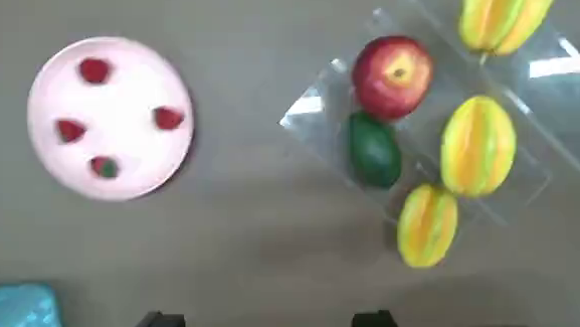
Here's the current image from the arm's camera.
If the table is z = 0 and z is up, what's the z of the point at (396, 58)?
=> 16.0 centimeters.
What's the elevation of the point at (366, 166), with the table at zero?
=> 7.9 centimeters.
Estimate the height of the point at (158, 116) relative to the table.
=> 2.5 centimeters.
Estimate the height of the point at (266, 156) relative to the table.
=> 0.0 centimeters.
